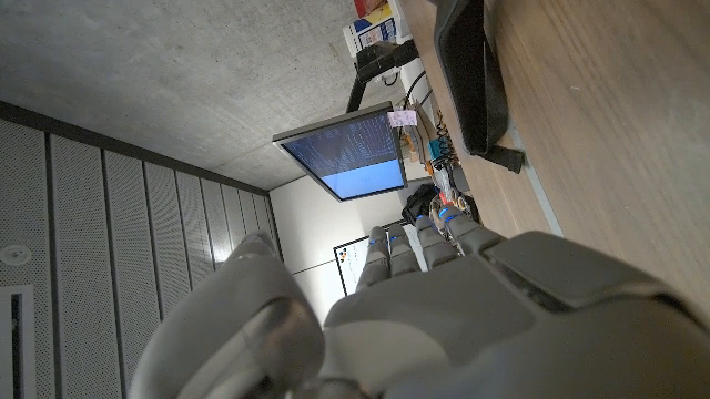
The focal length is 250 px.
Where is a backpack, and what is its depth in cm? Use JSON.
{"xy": [472, 72], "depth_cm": 26.7}
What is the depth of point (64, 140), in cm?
117.5
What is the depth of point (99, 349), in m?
1.069
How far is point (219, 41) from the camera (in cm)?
107.0
